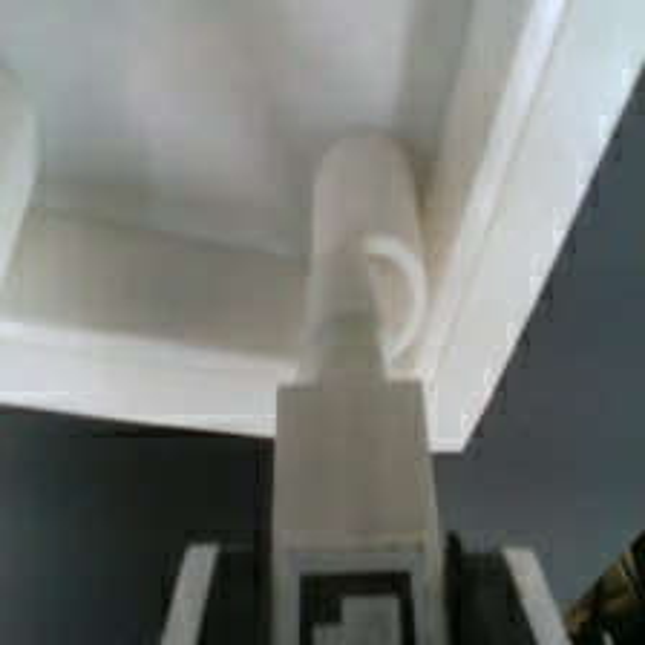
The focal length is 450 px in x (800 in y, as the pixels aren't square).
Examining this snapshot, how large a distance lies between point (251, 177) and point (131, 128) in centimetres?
3.5

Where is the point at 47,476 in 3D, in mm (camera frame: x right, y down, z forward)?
(-140, 45, 228)

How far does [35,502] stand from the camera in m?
0.241

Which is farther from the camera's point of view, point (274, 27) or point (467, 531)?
point (467, 531)

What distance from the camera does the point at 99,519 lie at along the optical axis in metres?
0.251

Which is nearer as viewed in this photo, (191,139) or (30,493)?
(191,139)

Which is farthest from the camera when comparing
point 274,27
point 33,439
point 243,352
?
point 33,439

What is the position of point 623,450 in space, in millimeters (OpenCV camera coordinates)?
(146, 37, 225)

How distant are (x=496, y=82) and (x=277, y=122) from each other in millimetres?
60

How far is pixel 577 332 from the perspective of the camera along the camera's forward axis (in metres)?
0.183

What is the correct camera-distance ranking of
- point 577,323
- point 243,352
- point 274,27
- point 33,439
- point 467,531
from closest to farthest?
point 274,27 < point 243,352 < point 577,323 < point 33,439 < point 467,531

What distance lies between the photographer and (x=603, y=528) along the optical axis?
0.866 feet

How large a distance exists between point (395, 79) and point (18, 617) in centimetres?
33.8

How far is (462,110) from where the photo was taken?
0.397 ft

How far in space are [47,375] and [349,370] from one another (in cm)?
10.8

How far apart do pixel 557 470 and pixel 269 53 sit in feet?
0.627

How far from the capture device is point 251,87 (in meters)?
0.127

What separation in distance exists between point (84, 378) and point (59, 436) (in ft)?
0.283

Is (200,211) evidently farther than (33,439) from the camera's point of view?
No

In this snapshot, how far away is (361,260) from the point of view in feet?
0.363

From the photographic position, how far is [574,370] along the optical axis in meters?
0.194

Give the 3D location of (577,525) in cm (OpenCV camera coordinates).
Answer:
(14.3, 6.7, 26.2)

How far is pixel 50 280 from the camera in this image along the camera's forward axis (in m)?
0.136
